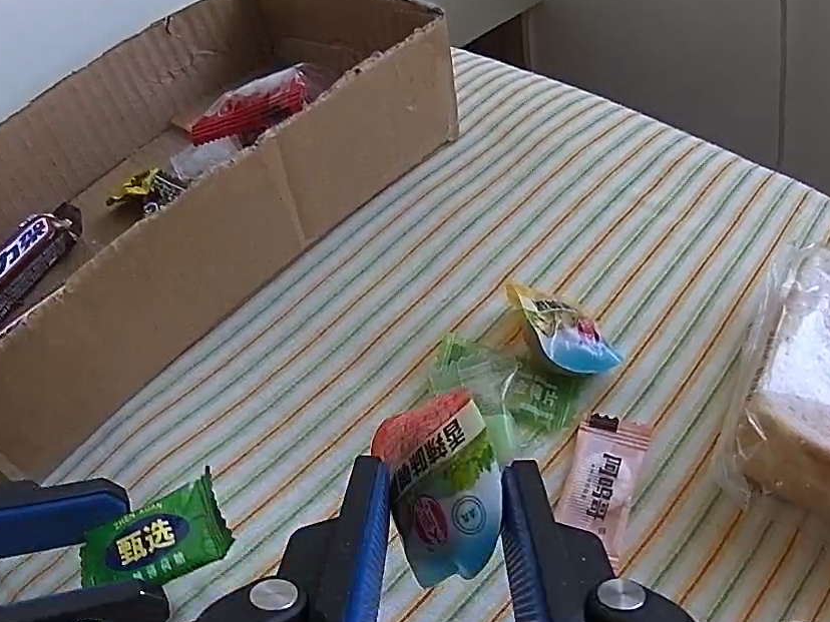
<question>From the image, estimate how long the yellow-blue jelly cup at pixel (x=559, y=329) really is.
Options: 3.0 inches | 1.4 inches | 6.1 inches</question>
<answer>1.4 inches</answer>
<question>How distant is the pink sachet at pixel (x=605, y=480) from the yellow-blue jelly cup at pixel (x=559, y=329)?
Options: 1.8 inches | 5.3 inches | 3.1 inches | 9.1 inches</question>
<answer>1.8 inches</answer>
